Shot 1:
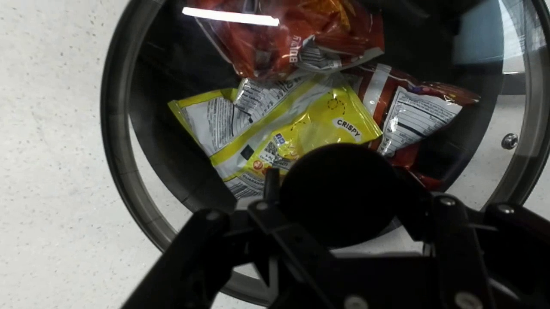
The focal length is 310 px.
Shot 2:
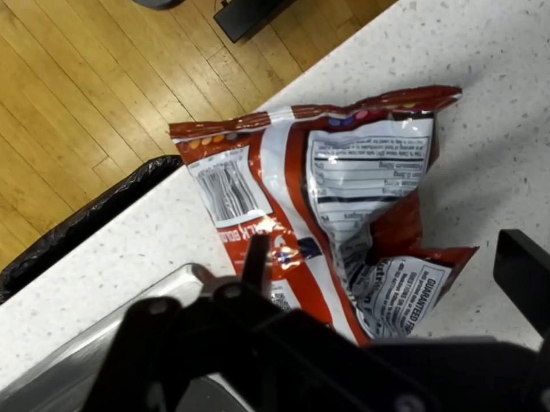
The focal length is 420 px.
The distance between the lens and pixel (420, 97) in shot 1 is 243 mm.
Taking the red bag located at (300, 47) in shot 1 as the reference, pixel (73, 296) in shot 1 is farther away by 167 mm.
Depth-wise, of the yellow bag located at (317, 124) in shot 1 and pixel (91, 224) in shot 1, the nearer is the yellow bag located at (317, 124) in shot 1.
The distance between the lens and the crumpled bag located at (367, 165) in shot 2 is 165 mm.
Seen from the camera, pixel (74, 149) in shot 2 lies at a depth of 1104 mm.
